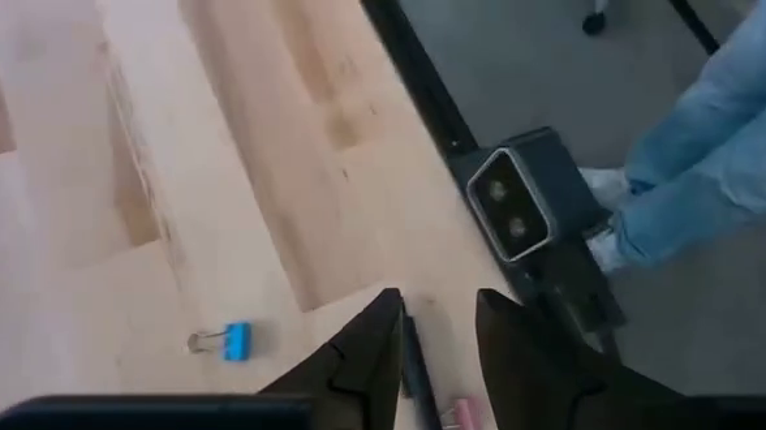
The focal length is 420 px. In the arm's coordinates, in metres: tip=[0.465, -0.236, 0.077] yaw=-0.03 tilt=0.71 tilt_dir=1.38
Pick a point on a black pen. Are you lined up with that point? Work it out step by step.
Black pen: pixel (414, 373)
Going straight down, the gripper lands at: (404, 345)
Error right in the image ≈ 0.003 m
Error up in the image ≈ -0.012 m
Image right, in the arm's axes = (cos(yaw), sin(yaw)) = (cos(-0.03), sin(-0.03)) = (1.000, -0.030)
Image up, in the arm's axes = (-sin(yaw), cos(yaw)) = (0.030, 1.000)
Move = error right × image right + error up × image up = 0.003 × (1.000, -0.030) + (-0.012) × (0.030, 1.000) = (0.003, -0.012) m
New position = tip + move = (0.465, -0.236) + (0.003, -0.012) = (0.468, -0.248) m
Length of the move = √(0.003² + (-0.012)²) = 0.012 m
Lined up (within 0.02 m)? 0.012 < 0.02, so yes
